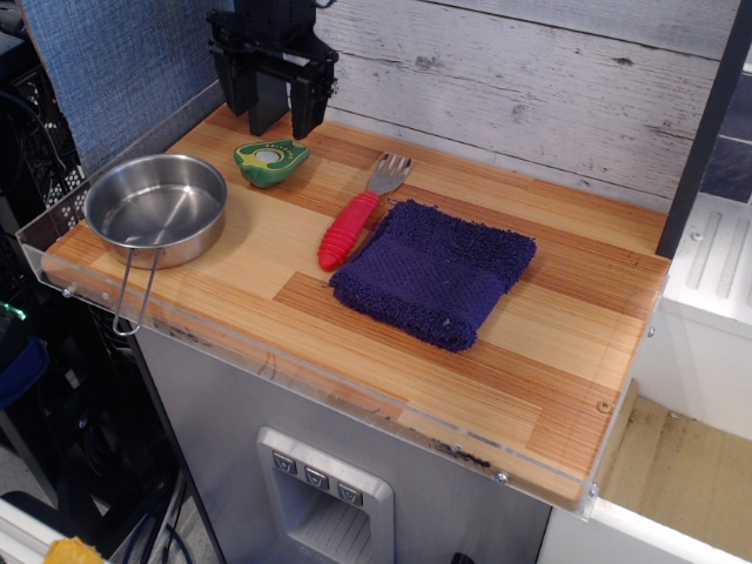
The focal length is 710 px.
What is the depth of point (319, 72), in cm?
47.4
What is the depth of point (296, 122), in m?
0.50
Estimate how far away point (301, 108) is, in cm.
48.5
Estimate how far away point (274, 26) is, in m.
0.46
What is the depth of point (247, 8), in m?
0.46
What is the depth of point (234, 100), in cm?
51.6
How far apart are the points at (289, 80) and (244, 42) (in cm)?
5.0
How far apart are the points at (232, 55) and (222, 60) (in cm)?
0.8
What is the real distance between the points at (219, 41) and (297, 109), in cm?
7.8
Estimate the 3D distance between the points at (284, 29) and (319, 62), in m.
0.03
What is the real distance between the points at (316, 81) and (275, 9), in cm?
5.2
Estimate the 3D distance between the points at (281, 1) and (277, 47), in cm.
2.9
